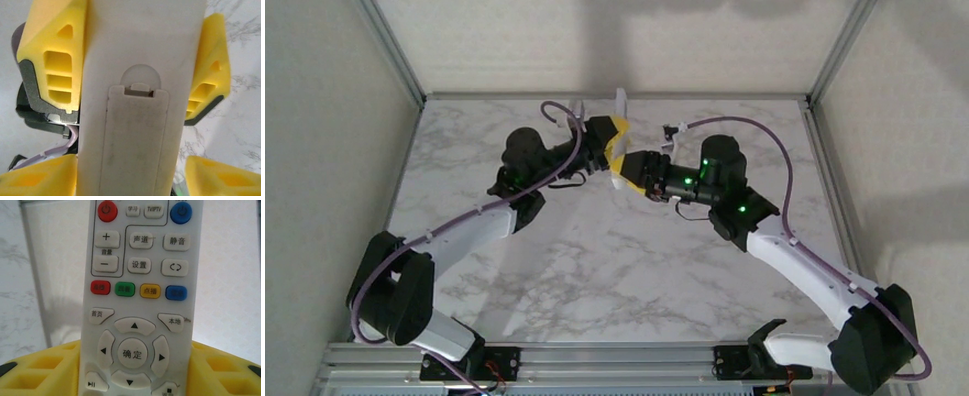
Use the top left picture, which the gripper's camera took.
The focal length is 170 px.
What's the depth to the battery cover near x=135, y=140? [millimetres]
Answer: 70
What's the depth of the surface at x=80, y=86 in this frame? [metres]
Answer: 0.075
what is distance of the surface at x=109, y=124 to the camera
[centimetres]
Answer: 6.7
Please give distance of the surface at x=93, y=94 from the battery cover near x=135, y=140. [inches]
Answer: 1.0
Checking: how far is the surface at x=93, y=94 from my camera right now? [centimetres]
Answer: 6.6
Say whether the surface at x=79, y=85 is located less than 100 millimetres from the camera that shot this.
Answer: Yes.
